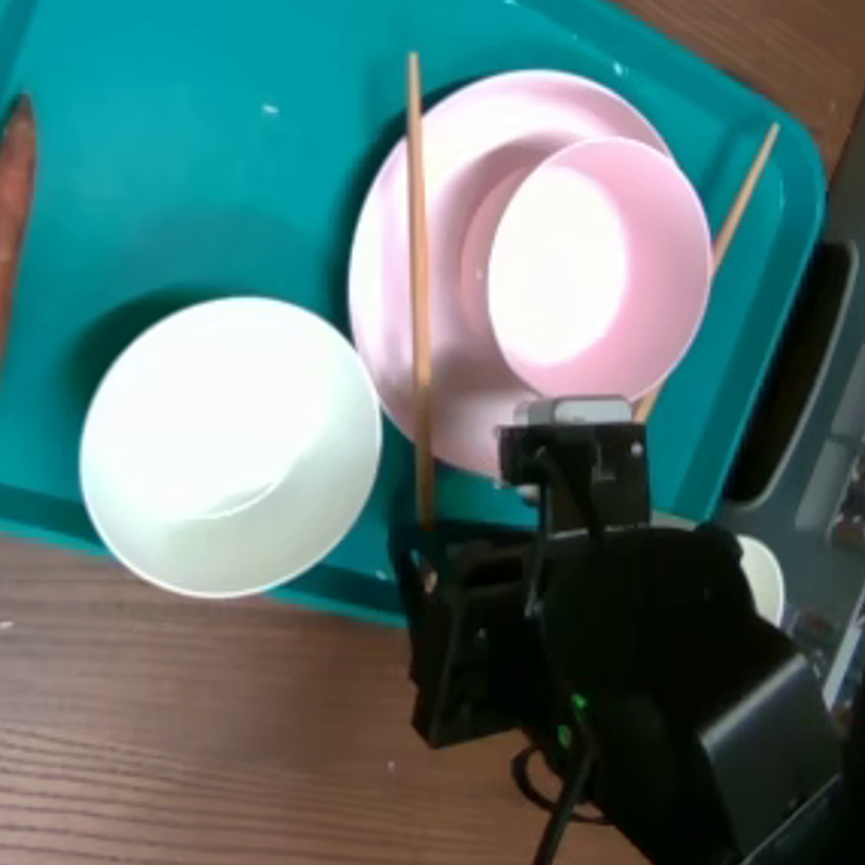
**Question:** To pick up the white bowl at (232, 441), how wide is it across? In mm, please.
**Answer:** Roughly 118 mm.

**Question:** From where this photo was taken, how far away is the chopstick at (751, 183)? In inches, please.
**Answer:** It's 20.0 in away.

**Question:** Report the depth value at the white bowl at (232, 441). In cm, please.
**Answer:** Estimated at 40.7 cm.

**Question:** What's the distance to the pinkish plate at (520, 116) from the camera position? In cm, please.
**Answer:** 44.4 cm, roughly.

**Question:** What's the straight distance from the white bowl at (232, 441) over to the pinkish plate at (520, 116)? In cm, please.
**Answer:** About 19.3 cm, straight-line.

